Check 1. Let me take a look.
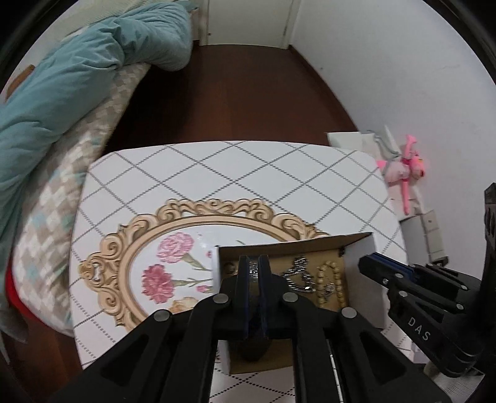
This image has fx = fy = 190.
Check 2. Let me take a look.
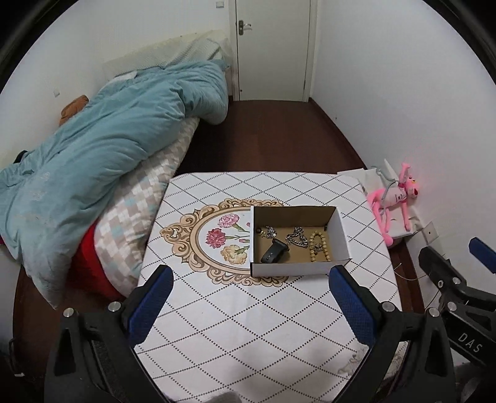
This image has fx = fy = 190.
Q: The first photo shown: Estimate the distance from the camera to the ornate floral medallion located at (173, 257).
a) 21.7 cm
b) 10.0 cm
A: a)
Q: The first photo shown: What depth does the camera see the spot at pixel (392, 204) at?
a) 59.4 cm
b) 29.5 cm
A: b)
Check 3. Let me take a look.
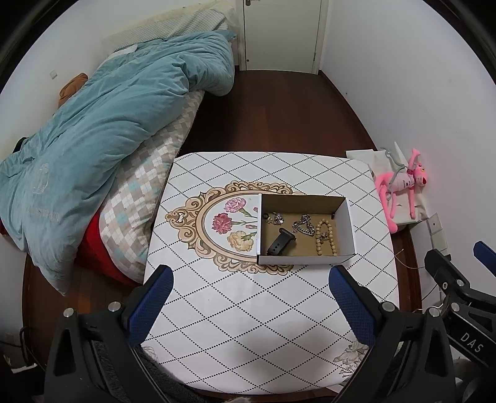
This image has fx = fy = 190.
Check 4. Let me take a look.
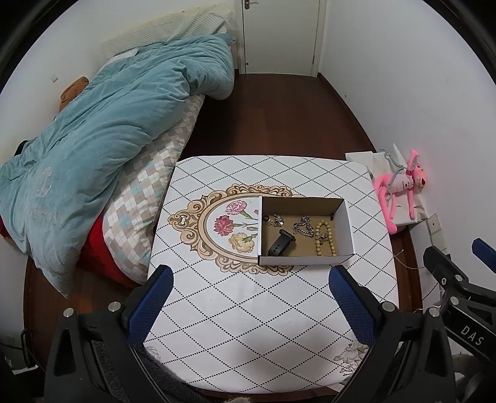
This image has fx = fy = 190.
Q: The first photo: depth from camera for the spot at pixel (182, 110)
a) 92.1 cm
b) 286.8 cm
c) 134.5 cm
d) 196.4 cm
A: a)
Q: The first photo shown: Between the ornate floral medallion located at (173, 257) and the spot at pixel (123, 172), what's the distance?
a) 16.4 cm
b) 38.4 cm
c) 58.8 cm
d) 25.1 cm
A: a)
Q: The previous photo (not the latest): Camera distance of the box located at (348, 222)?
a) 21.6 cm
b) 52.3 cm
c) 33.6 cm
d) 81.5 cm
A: c)
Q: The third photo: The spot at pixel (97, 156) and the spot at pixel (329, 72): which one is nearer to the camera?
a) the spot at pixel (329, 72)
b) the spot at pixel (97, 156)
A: b)
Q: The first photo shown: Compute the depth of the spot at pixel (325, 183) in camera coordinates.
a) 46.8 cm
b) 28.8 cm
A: b)
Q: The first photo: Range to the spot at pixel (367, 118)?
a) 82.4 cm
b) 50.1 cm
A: a)
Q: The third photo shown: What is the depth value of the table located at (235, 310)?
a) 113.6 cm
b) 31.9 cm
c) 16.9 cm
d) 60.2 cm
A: b)
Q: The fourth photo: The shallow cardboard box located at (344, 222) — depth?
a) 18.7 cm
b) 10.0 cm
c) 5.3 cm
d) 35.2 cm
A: d)
